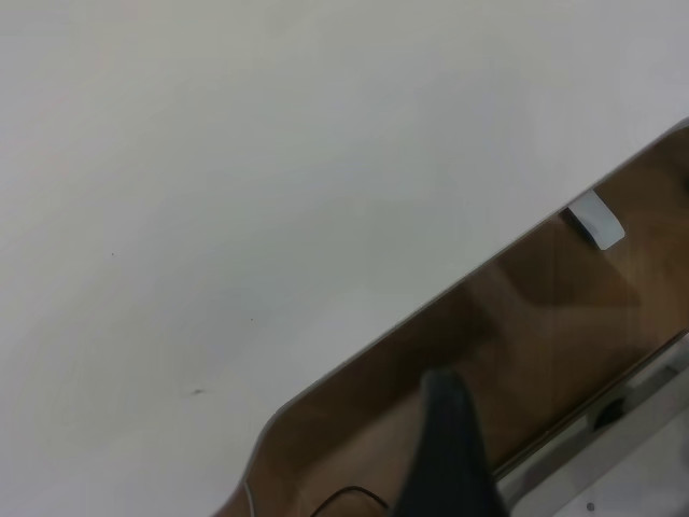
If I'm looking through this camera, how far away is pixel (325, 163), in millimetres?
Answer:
469 millimetres
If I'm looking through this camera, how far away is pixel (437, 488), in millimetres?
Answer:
87 millimetres
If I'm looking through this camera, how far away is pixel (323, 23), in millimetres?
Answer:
498 millimetres
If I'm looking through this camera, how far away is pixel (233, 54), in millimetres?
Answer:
492 millimetres
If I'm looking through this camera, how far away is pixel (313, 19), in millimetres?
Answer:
498 millimetres
